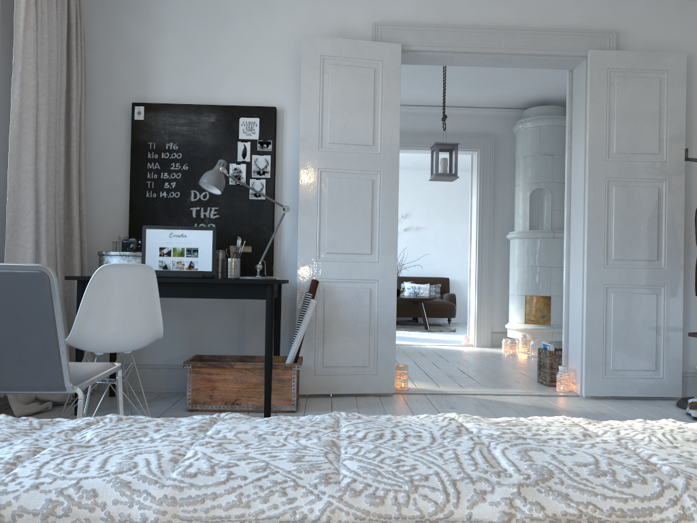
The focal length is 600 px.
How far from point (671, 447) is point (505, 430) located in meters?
0.16

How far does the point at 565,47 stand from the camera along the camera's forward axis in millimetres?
4106

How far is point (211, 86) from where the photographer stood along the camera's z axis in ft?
13.3

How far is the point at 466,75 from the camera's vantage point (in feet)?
19.6

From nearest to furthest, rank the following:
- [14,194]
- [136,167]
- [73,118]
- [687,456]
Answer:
[687,456] → [14,194] → [73,118] → [136,167]

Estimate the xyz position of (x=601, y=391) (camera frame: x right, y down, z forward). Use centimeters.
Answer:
(169, 80, 404)

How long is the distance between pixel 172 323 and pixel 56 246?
0.89 meters

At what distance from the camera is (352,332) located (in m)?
3.95

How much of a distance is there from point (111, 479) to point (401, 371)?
3734 millimetres

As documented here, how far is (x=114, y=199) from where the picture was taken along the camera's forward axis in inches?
159

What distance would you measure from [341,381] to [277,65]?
2161mm

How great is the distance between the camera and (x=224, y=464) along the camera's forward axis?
0.54 m

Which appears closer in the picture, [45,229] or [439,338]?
[45,229]

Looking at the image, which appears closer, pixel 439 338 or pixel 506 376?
pixel 506 376

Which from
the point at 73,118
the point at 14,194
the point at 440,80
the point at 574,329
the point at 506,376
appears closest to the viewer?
the point at 14,194

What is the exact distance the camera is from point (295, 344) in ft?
11.9

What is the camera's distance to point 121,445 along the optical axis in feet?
1.98

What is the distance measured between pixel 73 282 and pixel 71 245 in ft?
0.74

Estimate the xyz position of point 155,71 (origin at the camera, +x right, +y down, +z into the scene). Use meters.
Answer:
(-1.29, -1.35, 4.05)

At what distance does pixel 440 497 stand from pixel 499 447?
4.3 inches

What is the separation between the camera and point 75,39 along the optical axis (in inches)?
151

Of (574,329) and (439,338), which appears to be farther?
(439,338)

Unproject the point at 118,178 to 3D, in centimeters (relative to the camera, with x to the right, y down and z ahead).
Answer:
(-154, -63, 403)
